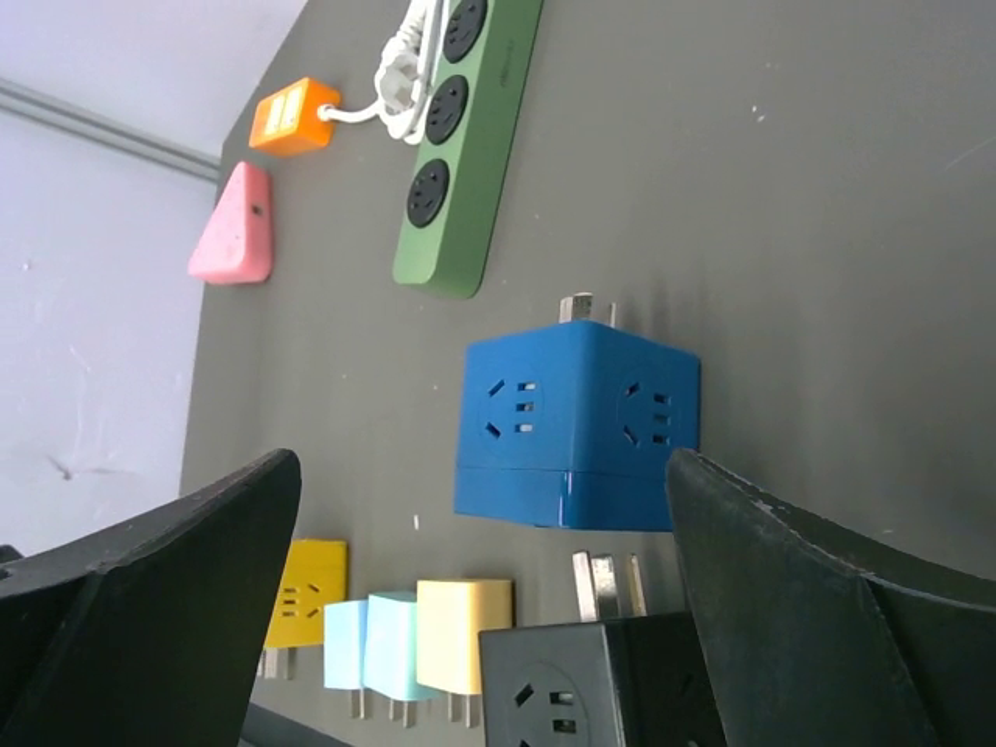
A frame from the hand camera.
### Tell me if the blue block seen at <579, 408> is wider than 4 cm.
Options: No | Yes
Yes

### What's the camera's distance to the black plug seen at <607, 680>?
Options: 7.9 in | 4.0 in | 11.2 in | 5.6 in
5.6 in

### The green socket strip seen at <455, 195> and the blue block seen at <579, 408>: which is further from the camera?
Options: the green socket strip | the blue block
the green socket strip

